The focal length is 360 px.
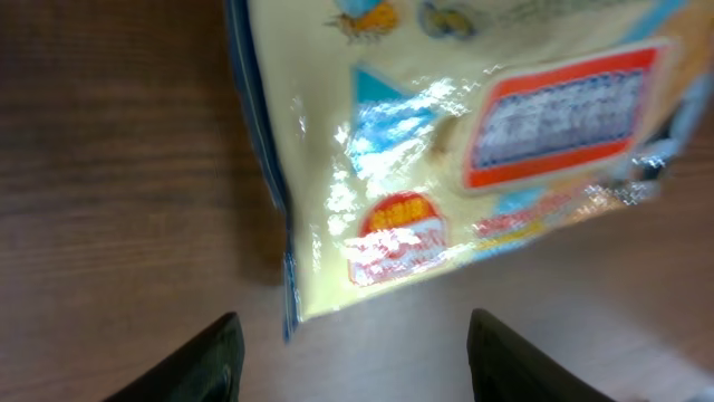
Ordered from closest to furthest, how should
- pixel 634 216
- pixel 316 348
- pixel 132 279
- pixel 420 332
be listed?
pixel 132 279 < pixel 316 348 < pixel 420 332 < pixel 634 216

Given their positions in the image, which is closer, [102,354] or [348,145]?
[348,145]

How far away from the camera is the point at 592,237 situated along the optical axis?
25.2 centimetres

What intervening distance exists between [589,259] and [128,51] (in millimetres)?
297

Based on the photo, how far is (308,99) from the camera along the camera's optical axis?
104 millimetres

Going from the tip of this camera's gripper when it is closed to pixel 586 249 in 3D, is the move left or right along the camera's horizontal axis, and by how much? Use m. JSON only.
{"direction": "right", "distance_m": 0.163}

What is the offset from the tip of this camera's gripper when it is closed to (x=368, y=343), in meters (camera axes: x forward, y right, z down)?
(0.104, 0.006, 0.044)

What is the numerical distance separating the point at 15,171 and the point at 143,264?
4.7cm

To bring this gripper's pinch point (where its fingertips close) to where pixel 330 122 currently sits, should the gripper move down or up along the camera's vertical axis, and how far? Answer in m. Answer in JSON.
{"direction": "up", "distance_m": 0.057}

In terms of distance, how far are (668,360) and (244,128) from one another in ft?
1.776

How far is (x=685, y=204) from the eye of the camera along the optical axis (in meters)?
0.292

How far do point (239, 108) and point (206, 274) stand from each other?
0.219 ft

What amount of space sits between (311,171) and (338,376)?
13.8cm

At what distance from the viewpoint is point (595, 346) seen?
32.6 centimetres

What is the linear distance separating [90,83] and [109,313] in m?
0.083

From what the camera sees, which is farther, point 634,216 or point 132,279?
point 634,216

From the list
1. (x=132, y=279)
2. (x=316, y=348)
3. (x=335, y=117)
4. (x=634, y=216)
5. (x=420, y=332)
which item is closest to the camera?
(x=335, y=117)

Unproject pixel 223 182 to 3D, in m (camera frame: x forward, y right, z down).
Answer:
(0.132, -0.050, -0.007)

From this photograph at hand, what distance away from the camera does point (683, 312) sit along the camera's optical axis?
1.258 feet

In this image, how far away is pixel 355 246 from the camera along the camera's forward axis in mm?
129

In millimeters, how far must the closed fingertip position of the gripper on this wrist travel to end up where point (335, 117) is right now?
60

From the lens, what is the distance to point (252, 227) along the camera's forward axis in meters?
0.144

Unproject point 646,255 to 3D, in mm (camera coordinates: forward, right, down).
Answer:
(299, 240, 45)

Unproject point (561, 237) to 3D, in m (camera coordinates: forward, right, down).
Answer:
(0.236, 0.133, 0.024)

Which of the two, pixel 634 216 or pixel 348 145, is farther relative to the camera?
pixel 634 216

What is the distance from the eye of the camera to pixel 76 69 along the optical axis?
103 mm

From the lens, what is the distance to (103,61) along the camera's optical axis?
104 mm
